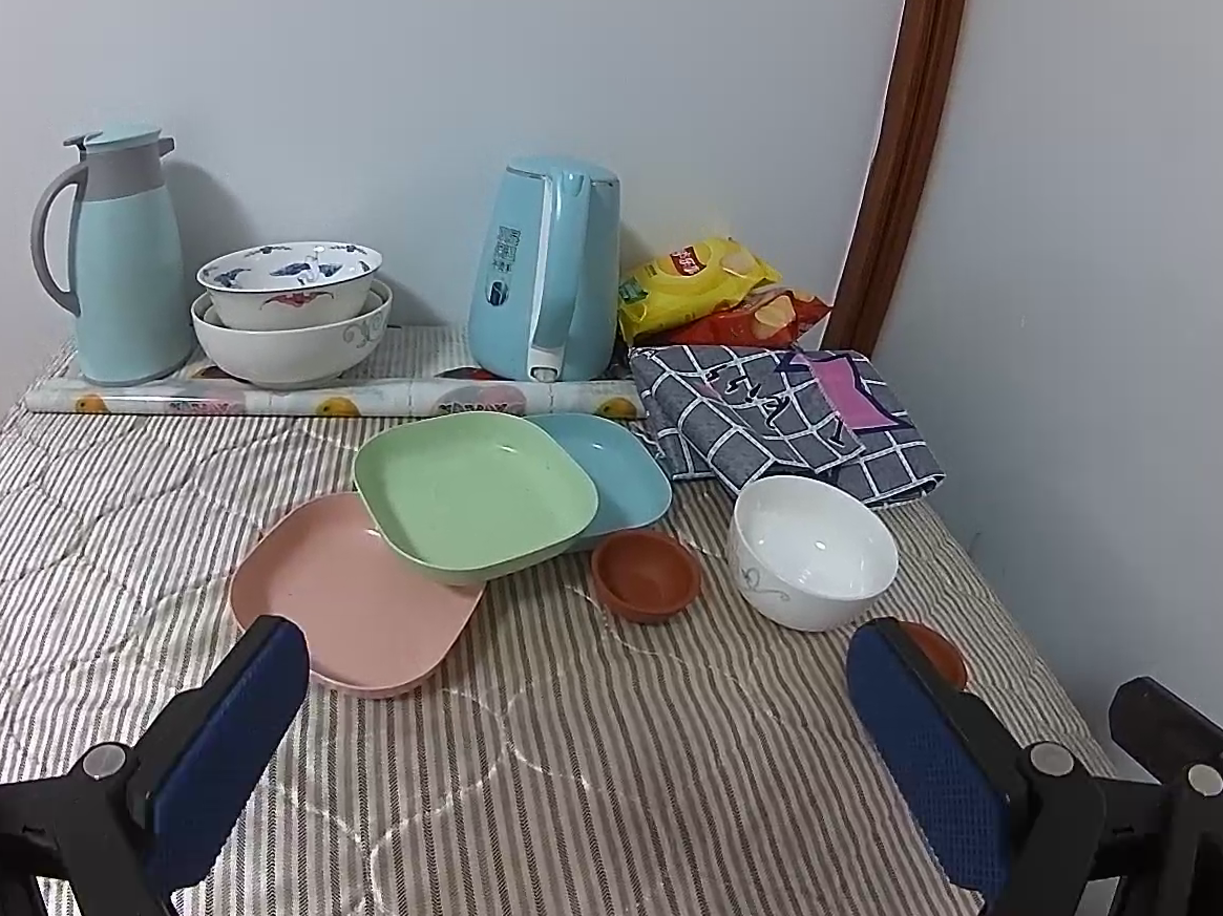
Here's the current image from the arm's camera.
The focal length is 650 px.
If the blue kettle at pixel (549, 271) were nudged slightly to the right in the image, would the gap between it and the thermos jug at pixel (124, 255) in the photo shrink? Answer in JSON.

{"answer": "no"}

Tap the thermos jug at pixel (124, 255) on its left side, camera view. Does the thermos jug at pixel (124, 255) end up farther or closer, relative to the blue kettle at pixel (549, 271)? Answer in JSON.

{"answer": "closer"}

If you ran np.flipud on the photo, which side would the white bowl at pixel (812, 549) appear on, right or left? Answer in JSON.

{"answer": "right"}

